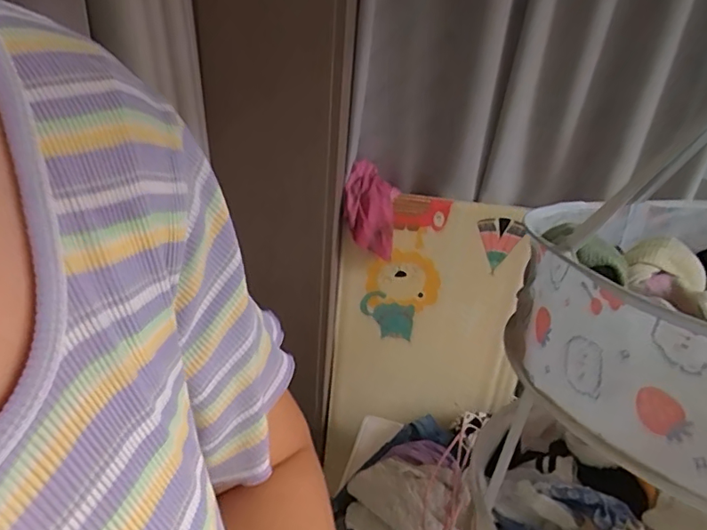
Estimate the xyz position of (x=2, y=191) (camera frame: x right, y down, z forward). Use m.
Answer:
(-0.105, -0.022, 0.156)

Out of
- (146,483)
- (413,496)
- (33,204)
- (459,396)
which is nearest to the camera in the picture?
(33,204)

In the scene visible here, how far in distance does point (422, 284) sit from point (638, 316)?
0.75 meters

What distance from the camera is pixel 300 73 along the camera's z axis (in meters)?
0.92

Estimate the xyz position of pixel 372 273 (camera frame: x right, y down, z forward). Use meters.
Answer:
(0.038, 0.017, 1.077)

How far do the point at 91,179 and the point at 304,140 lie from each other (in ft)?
2.69

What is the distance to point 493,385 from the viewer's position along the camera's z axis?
46.01 inches

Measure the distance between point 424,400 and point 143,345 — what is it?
1070 mm

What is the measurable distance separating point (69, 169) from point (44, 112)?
1.9cm

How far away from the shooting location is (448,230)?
1042mm

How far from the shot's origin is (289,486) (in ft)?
1.02

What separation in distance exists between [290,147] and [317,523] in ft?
2.60

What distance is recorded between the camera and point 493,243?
3.305 ft

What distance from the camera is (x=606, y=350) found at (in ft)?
1.18

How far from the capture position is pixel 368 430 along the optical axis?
119.1cm

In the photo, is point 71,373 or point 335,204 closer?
point 71,373

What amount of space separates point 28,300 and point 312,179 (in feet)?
2.80

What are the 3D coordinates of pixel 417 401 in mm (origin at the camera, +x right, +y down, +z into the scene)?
(145, 308, 1198)

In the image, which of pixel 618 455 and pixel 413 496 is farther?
pixel 413 496

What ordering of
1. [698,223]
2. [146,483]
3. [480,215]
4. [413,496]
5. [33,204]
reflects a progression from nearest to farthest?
1. [33,204]
2. [146,483]
3. [698,223]
4. [413,496]
5. [480,215]

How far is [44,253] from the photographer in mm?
163

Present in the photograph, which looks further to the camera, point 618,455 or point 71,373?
point 618,455

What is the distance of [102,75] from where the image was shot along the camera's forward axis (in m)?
0.19
